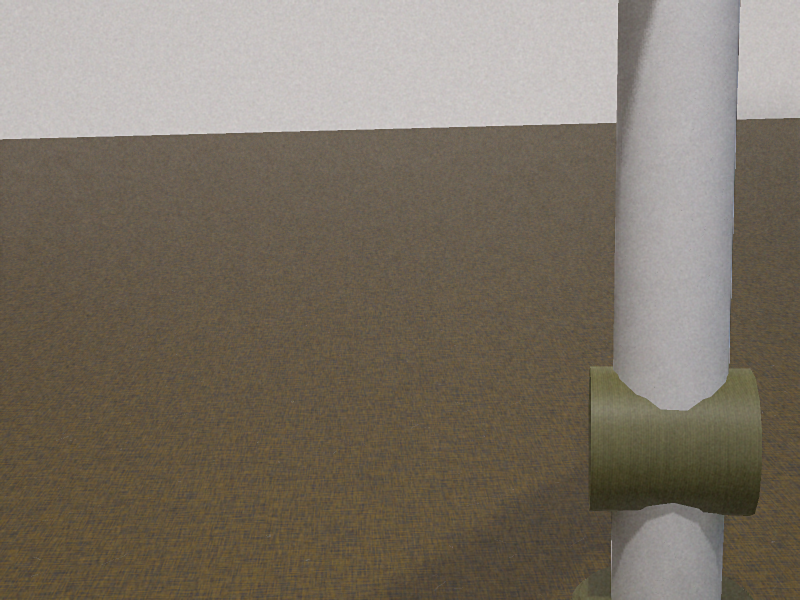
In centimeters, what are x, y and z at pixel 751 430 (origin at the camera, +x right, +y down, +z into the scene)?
(16.3, 6.0, 53.2)

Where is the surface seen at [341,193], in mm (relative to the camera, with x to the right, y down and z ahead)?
(-130, -237, 2558)

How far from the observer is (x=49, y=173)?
315.2 centimetres

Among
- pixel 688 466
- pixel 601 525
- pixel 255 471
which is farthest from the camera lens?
pixel 255 471

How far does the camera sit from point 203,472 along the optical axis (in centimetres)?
87.9

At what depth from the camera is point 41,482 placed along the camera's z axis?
86.7 centimetres

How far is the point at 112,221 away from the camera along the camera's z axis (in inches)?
87.22

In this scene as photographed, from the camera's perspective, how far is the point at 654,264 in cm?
53.4

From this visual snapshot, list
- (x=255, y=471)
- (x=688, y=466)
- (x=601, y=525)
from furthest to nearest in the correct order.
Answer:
(x=255, y=471) > (x=601, y=525) > (x=688, y=466)

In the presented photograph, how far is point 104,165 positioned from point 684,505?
3.004m

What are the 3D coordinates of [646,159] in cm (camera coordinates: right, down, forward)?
(11.3, -6.5, 52.9)

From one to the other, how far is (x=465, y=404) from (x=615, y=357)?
473 millimetres

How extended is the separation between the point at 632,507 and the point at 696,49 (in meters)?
0.217

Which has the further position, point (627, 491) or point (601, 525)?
point (601, 525)

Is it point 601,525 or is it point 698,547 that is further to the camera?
point 601,525

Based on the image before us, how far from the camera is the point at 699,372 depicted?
0.539m

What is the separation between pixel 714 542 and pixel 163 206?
6.525 feet

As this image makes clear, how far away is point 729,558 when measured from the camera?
2.335 ft

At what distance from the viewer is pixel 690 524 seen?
1.813 ft

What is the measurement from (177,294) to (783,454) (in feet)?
2.898

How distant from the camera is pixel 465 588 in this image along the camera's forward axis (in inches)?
26.81

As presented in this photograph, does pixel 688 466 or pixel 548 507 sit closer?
pixel 688 466

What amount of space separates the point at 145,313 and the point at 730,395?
3.277ft
